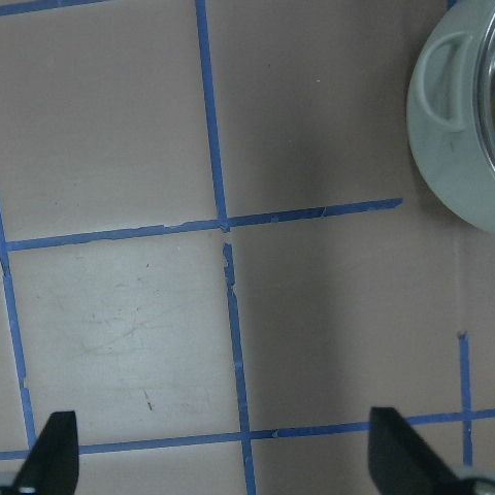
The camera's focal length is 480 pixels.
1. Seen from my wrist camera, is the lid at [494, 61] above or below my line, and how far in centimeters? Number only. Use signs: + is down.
-17.7
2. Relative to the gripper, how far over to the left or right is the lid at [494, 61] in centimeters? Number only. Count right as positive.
22.1
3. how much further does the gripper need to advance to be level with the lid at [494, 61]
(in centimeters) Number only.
21.3
